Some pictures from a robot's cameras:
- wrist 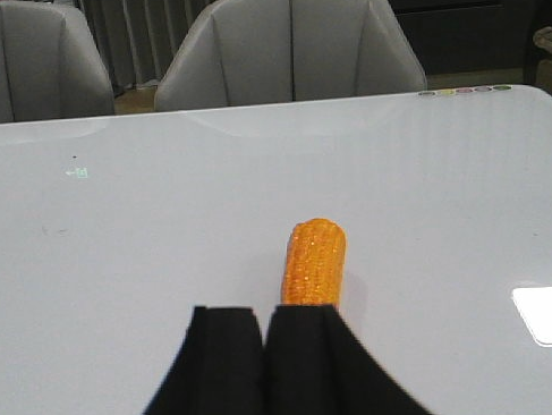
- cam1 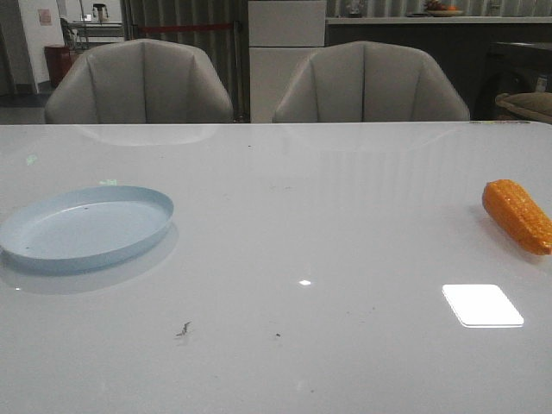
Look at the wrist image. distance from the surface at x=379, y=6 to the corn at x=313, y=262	70.6 cm.
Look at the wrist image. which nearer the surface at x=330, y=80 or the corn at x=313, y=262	The corn at x=313, y=262.
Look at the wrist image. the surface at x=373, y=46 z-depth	96.5 cm.
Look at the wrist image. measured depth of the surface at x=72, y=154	74.8 cm.
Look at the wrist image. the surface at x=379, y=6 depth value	97.0 cm.
